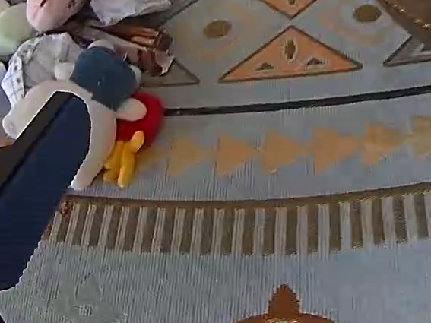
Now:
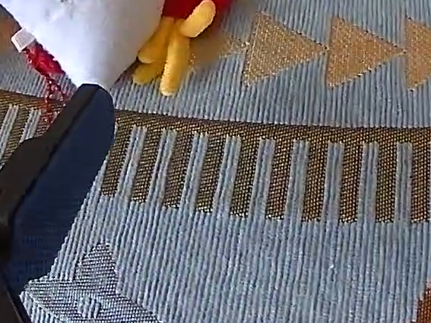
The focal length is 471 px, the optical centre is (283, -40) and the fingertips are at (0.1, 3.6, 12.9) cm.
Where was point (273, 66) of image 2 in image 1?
[184, 166]
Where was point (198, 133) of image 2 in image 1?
[141, 208]
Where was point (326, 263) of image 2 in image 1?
[214, 279]
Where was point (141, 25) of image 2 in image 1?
[103, 148]
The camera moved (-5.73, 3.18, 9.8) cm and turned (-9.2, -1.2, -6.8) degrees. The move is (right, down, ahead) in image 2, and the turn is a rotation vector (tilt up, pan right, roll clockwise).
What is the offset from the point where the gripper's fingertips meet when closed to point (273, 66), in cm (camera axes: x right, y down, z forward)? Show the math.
Same point in image 1: (184, 166)
Lens distortion: too large to triangulate
Estimated depth ≈ 15.6 cm
Right of the camera = (x − centre x) × depth / focal length = (273 − 283) × 15.6 / 471 = -0.3 cm
Down from the camera = (y − centre y) × depth / focal length = (66 − (-40)) × 15.6 / 471 = 3.5 cm
From the fingertips = (right, down, depth) − fingertips = (-0.3, 3.5, 15.6) − (0.1, 3.6, 12.9) = (-0.4, -0.1, 2.7) cm
Between the fingers? no
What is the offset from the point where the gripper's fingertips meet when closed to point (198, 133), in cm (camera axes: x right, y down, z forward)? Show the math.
Same point in image 1: (141, 208)
Lens distortion: too large to triangulate
Estimated depth ≈ 14.2 cm
Right of the camera ≈ -2.8 cm
Down from the camera ≈ 5.6 cm
From the fingertips = (right, down, depth) − fingertips = (-2.8, 5.6, 14.2) − (0.1, 3.6, 12.9) = (-2.9, 2.0, 1.3) cm
Between the fingers? no
